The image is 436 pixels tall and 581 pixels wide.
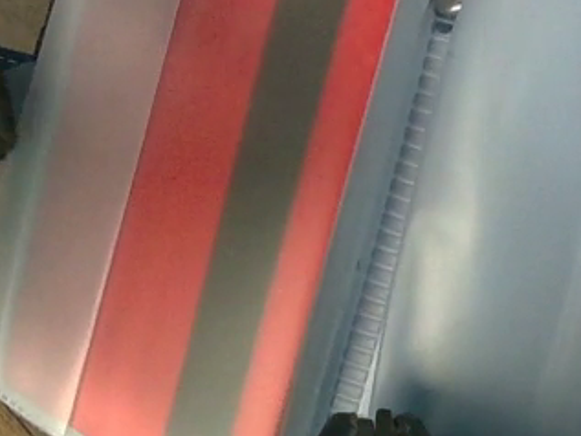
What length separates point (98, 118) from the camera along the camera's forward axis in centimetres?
11.5

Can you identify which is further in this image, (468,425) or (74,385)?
(74,385)

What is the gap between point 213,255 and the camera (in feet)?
0.336

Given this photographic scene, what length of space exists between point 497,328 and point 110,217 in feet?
0.201

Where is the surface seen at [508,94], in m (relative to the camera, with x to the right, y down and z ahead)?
(0.026, -0.015, 0.084)

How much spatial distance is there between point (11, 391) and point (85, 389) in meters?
0.018

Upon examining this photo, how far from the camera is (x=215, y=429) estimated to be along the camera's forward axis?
0.336 feet

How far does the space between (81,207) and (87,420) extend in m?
0.033

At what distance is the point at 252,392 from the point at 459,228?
0.119 feet

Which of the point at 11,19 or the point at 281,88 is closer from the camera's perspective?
the point at 281,88

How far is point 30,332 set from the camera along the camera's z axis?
12.3 centimetres

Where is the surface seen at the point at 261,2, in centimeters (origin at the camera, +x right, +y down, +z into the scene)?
(-0.4, -2.9, 9.8)

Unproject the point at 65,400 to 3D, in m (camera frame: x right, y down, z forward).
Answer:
(-0.036, 0.029, 0.119)

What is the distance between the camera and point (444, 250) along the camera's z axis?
0.088m

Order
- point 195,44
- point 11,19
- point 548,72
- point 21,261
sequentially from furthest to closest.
point 11,19 > point 21,261 > point 195,44 > point 548,72

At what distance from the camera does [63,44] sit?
12.0 cm

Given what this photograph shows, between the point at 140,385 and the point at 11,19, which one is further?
the point at 11,19

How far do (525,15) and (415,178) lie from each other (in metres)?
0.024

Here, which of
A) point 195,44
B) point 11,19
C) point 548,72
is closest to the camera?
point 548,72

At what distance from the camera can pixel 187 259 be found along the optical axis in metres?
0.105

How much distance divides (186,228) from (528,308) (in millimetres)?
49

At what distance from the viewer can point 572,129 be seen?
3.13 inches

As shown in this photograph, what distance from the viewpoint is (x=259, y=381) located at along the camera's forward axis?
0.322 feet
